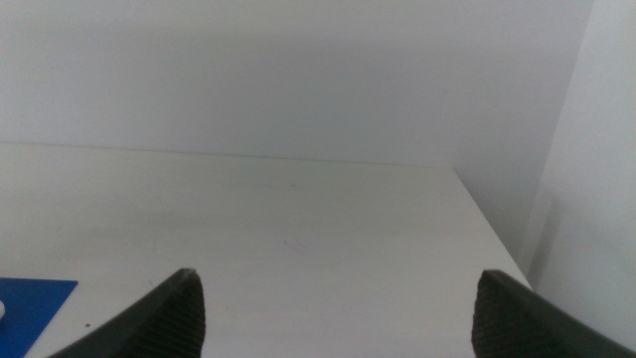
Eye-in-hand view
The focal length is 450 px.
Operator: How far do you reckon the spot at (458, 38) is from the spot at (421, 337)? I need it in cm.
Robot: Roughly 41.6 centimetres.
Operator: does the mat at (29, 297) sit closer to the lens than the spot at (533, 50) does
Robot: Yes.
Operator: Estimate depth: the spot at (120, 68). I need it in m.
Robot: Roughly 0.620 metres.
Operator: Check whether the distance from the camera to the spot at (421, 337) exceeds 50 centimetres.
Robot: No.
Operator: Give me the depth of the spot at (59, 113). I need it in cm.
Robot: Roughly 64.8 centimetres.
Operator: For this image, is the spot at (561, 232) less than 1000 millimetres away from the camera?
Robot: Yes.
